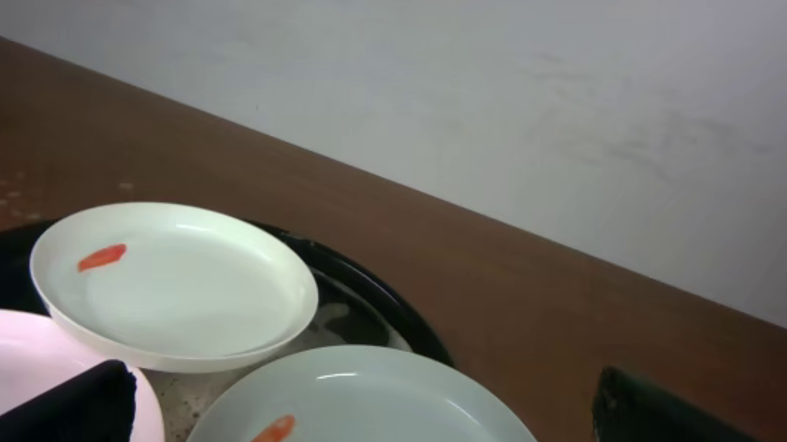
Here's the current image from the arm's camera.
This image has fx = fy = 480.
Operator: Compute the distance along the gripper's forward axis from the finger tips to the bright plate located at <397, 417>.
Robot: 153 millimetres
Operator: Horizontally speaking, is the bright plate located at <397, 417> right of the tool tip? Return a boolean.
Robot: true
